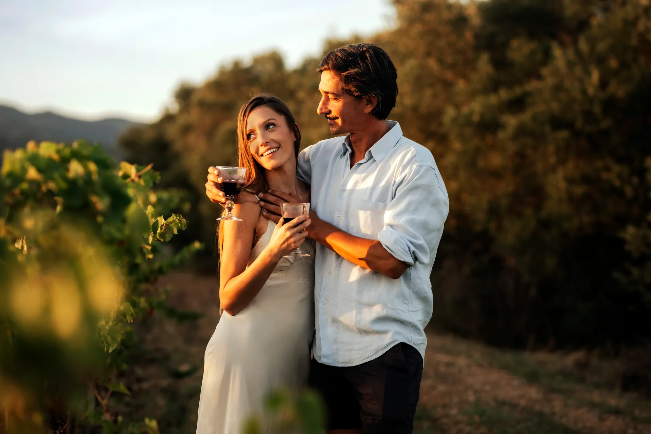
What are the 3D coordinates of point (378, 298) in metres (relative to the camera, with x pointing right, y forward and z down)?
(0.27, 2.99, 0.41)

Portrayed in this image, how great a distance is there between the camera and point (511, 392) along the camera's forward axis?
314 inches

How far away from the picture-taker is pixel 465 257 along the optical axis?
50.3 feet

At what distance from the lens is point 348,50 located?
3.25 meters

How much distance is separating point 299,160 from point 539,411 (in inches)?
196

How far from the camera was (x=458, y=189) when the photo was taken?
47.4ft

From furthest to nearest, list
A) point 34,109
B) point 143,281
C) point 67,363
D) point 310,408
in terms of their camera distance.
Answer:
point 34,109 → point 143,281 → point 67,363 → point 310,408

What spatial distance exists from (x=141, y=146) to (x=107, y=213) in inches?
1394

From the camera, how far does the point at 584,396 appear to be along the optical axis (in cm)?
815

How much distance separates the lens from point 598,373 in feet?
33.1

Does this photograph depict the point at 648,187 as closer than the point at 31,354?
No

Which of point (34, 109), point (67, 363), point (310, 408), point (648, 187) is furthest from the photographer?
point (34, 109)

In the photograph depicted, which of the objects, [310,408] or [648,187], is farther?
[648,187]

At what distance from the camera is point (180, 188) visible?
3031 cm

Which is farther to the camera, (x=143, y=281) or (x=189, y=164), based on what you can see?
(x=189, y=164)

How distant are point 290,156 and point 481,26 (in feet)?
44.8

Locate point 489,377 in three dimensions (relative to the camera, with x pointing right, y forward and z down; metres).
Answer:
(2.43, 8.74, 2.38)

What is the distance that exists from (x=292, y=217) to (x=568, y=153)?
10.3 metres

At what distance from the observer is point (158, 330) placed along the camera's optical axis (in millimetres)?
10938

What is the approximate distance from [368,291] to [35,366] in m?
2.00

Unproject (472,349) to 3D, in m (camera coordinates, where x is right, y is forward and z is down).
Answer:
(2.84, 11.44, 2.56)

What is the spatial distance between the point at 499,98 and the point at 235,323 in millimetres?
11777

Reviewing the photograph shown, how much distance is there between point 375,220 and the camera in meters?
3.12
